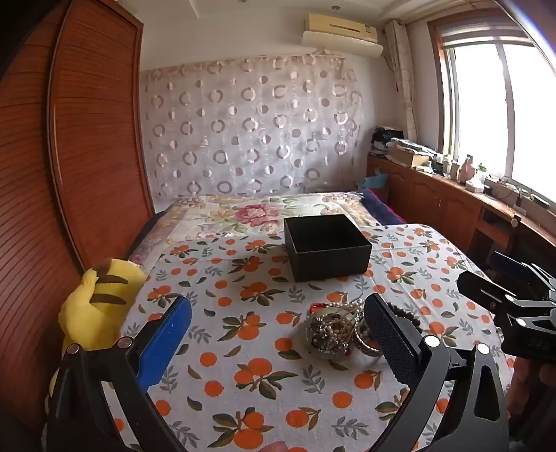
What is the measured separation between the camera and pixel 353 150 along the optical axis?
6.915ft

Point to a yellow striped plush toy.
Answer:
(94, 306)

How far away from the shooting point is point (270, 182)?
2.20 m

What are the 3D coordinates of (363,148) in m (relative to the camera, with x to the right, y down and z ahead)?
(0.956, -0.985, 2.106)

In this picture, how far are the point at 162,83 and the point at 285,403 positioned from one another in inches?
97.85

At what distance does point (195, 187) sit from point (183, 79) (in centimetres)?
118.3

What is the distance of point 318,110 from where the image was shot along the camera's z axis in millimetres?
1869

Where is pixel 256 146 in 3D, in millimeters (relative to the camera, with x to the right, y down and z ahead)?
(-210, -897, 2002)

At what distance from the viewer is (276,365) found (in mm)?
209

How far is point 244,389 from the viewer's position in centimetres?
18.2

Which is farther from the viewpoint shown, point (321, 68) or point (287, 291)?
point (321, 68)

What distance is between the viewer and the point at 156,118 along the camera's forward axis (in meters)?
1.68

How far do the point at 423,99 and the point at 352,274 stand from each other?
2273 mm

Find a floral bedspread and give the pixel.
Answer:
[257,212]

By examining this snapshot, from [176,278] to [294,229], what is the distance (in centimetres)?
24.2

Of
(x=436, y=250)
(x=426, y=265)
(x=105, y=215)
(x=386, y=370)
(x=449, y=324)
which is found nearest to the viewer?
(x=386, y=370)

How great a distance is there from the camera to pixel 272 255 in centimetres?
40.5

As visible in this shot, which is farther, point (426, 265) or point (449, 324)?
point (426, 265)

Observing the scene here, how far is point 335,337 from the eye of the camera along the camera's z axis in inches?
8.78
